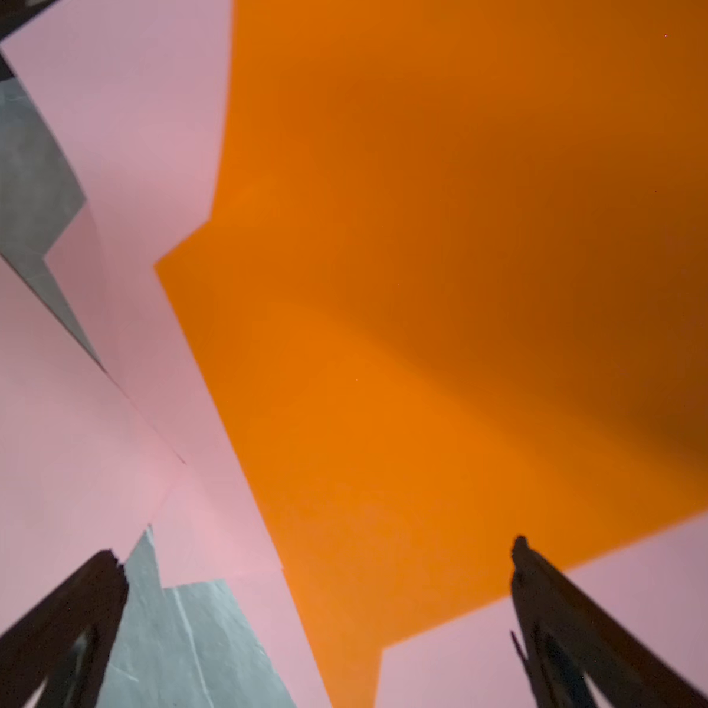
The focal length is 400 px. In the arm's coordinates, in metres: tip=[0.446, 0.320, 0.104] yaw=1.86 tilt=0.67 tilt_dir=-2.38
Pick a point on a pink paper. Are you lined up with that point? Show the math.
Pink paper: pixel (30, 473)
Where the gripper would land if it went straight down: (385, 491)
Offset right in the image: about -0.229 m
Offset up in the image: about -0.008 m (as if seen from straight overhead; perspective puts the point's pixel above the landing spot)
Image right, in the arm's axes = (cos(yaw), sin(yaw)) = (cos(1.86), sin(1.86)) = (-0.285, 0.958)
Image up, in the arm's axes = (-sin(yaw), cos(yaw)) = (-0.958, -0.285)
Move = offset right * image right + offset up * image up = -0.229 * (-0.285, 0.958) + (-0.008) * (-0.958, -0.285) = (0.073, -0.217) m
New position = tip + move = (0.446, 0.320) + (0.073, -0.217) = (0.519, 0.103) m
Length of the move = sqrt(0.073^2 + (-0.217)^2) = 0.229 m
Lined up (within 0.02 m)? 0.229 >= 0.02, so no
